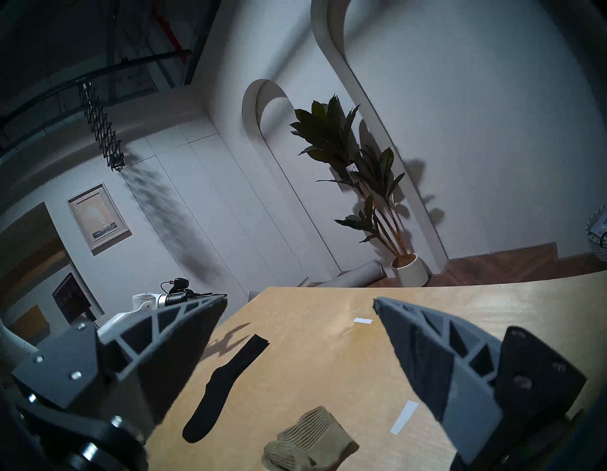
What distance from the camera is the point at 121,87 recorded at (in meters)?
3.861

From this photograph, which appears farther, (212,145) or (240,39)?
(212,145)

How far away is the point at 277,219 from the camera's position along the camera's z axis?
2.854 meters

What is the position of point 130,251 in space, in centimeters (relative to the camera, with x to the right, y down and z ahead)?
(-159.4, 15.5, 201.5)

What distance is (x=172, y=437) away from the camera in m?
0.384

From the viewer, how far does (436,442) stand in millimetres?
179

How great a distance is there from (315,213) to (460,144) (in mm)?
1583

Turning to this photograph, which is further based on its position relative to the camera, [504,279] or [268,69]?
[268,69]

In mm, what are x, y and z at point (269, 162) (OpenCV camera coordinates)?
(-347, -807, 2562)

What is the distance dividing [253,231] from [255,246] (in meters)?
0.189

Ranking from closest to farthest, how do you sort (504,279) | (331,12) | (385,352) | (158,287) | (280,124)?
(385,352) → (504,279) → (331,12) → (158,287) → (280,124)

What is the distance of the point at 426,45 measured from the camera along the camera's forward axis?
1.152 metres

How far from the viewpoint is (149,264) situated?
6.831ft

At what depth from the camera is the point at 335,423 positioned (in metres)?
0.257

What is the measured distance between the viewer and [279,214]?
9.159ft

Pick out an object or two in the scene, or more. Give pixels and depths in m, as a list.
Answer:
- long black sock [226,381]: 0.491 m
- short ribbed olive-tan sock [312,443]: 0.240 m

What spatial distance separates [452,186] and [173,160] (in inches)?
104.30

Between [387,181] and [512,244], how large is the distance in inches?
38.07
